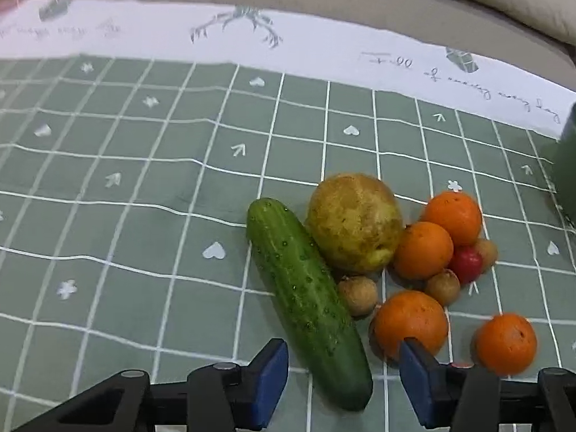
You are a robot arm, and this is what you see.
Down or up in the picture: which way must the small red fruit @ (466, 263) go to end up at the cucumber?
down
When the cucumber is moved to the small red fruit @ (466, 263), does it go right or left in the photo?
right
Is the width of the cucumber small enough for fingers that open to 0.056 metres?
yes
